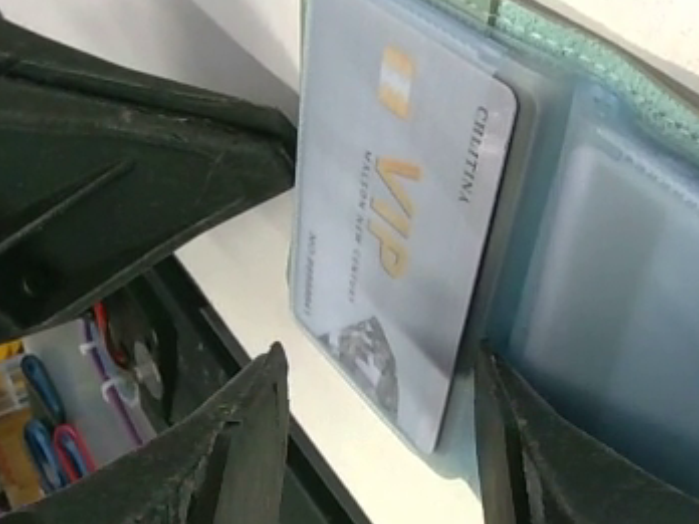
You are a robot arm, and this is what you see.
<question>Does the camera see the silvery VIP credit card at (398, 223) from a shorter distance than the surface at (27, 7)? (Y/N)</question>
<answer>Y</answer>
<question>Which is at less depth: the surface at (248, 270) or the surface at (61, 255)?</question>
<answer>The surface at (61, 255)</answer>
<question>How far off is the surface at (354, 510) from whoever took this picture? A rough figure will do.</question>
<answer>26 cm</answer>
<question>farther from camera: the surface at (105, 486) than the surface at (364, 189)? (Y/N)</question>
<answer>N</answer>
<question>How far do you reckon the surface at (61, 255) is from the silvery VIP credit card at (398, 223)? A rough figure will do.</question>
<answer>9 cm</answer>
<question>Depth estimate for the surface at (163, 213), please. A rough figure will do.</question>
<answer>19 cm</answer>
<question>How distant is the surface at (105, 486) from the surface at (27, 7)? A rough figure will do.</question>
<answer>36 cm</answer>
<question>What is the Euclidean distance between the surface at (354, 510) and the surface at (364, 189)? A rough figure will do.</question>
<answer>14 cm</answer>
